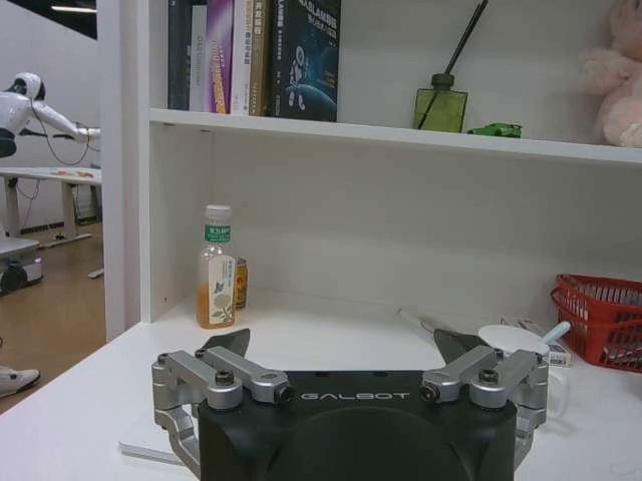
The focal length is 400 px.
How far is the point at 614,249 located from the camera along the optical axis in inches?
30.08

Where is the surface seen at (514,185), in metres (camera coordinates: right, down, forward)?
(0.370, -0.117, 0.763)

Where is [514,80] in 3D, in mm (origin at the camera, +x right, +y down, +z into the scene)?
(355, -308, 728)

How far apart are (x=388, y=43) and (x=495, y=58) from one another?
0.198m

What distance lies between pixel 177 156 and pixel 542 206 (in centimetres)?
68.9

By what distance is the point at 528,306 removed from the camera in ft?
2.649

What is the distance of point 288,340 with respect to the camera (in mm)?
650

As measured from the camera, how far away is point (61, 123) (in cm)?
261.5

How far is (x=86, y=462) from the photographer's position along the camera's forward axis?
0.364 meters

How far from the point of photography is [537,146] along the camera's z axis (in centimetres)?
51.7

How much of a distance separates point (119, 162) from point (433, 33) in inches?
27.61

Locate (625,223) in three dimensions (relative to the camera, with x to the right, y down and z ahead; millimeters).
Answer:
(580, -43, 752)

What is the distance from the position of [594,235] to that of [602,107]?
251mm

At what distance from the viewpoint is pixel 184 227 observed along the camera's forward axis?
745mm

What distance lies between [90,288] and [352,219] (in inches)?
106.48

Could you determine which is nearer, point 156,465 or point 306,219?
point 156,465

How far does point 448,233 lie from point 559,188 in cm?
22.1

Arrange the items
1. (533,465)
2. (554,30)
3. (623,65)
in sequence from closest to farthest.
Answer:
(533,465) → (623,65) → (554,30)

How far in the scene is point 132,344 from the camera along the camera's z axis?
0.586m

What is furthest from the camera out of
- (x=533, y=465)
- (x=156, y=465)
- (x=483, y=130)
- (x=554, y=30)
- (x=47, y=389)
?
(x=554, y=30)

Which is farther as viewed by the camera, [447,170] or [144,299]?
[447,170]

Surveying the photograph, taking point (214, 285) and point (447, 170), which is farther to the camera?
point (447, 170)

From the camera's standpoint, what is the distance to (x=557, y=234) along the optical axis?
2.534 feet
